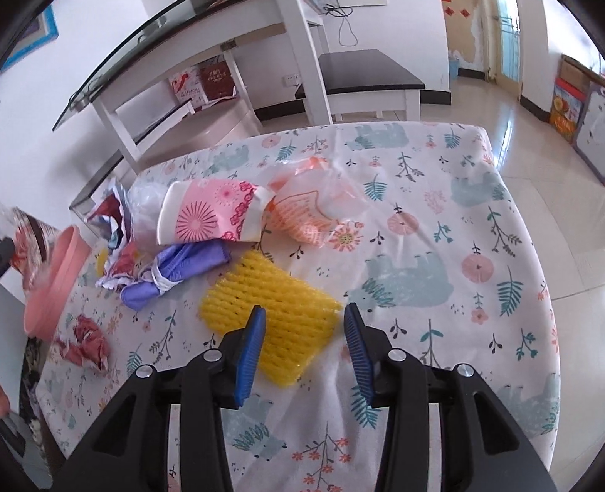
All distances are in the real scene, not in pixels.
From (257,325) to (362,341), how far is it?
1.86 inches

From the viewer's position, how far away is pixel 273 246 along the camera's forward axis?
0.568 ft

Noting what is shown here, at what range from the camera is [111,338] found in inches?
6.09

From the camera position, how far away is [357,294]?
13.4 centimetres

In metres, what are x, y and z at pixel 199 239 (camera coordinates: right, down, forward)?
(-0.071, -0.004, 0.152)

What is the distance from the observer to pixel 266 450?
0.290 feet

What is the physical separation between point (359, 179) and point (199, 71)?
1.698 meters

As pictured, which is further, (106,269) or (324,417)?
(106,269)

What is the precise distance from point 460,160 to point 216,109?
0.620 metres

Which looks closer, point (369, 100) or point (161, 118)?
point (369, 100)

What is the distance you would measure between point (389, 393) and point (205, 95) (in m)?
1.832

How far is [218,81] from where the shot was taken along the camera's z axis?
1.246m

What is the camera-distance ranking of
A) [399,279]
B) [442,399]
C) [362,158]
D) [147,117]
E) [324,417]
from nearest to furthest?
[442,399], [324,417], [399,279], [362,158], [147,117]

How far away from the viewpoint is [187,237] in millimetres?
153

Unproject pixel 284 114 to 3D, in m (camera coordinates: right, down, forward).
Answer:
(-0.136, -0.990, 1.585)

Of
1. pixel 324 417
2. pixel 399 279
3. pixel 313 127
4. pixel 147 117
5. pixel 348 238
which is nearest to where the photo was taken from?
pixel 324 417

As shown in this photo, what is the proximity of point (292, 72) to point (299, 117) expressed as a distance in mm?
350

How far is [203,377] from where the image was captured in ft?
0.210

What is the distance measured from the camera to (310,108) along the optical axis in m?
0.458

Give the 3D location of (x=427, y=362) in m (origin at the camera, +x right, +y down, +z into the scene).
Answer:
(0.064, 0.060, 0.098)

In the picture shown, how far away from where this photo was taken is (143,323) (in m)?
0.157

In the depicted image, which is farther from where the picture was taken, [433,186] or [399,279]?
[433,186]

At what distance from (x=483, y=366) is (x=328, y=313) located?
93 mm
